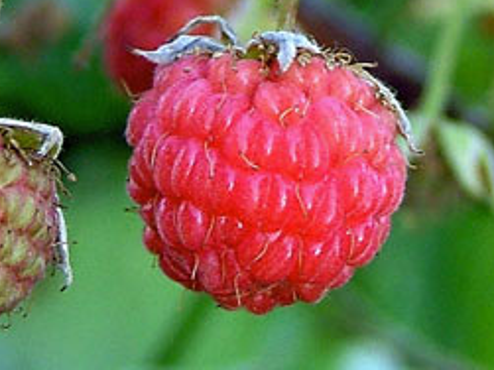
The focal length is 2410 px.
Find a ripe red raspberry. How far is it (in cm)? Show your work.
Position in the image: (264, 174)
Opposite edges: (130, 160), (402, 185)
Size in the image = sqrt((402 - 130)^2 + (185 - 160)^2) = 273 px
Real size ≈ 1.8 cm
Distance = focal length * real size / size in the image = 2410 * 1.8 / 273 = 15.9 cm
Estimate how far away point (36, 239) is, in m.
0.158
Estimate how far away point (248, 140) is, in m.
0.160
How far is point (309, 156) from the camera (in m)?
0.160
